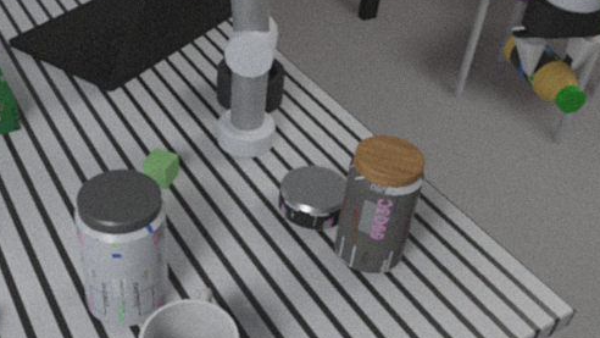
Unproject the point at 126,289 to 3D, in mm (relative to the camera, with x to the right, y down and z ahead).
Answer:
(-163, 113, 626)

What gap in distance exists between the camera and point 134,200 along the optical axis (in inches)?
23.61

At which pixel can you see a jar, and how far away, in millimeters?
(122, 245), 589 millimeters

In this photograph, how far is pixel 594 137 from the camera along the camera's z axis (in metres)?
2.408

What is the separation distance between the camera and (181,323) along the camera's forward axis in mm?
611

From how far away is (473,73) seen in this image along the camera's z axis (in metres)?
2.667

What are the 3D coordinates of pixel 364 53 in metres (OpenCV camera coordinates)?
(0.253, -0.463, 2.710)

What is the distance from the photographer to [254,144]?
2.868 feet

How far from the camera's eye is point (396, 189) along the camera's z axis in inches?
26.65

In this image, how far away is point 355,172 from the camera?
692 mm

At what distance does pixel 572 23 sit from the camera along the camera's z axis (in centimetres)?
75.3

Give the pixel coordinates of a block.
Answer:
[161,167]
